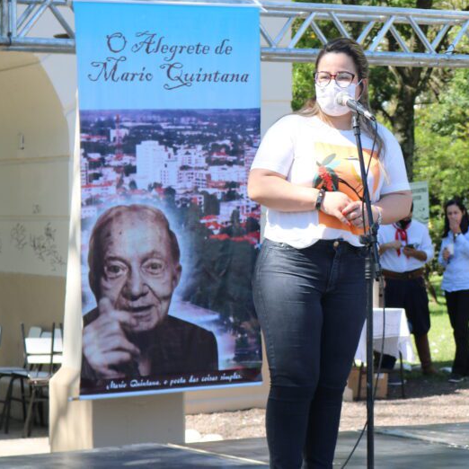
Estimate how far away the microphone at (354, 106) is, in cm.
405.1
